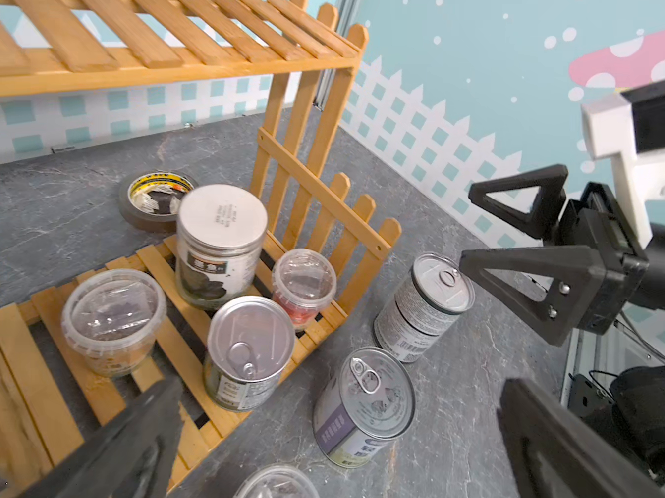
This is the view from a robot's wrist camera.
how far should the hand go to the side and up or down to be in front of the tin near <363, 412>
Correction is 0.9 inches right and 7.1 inches down.

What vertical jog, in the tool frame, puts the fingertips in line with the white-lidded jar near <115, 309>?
It's 3.9 inches down in the gripper's frame.

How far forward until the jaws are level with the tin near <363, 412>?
The tin near <363, 412>: 4.6 inches.

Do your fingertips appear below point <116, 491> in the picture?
No.

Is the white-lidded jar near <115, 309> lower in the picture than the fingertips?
No.

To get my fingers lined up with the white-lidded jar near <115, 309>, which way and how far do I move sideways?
Estimate: 7.0 inches left.

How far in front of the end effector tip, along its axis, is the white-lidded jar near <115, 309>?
Something like 5.7 inches.

